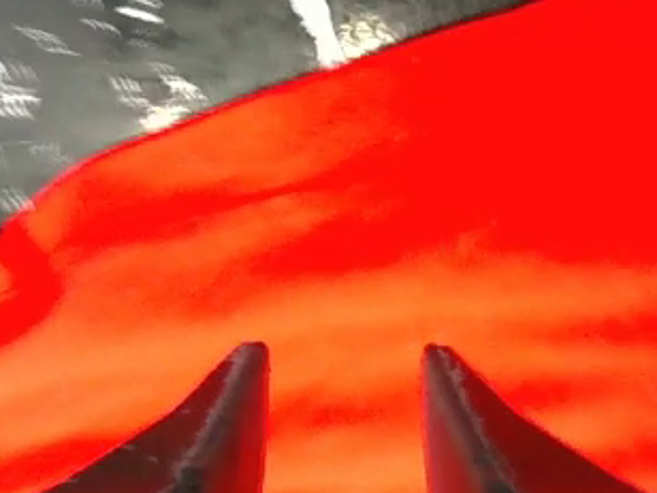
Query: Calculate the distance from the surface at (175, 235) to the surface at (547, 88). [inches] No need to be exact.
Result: Roughly 4 inches.
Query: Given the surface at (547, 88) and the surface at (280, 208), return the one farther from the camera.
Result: The surface at (280, 208).
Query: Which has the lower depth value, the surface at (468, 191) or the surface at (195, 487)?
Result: The surface at (195, 487).
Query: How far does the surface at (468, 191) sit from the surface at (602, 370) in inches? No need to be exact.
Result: Roughly 2 inches.
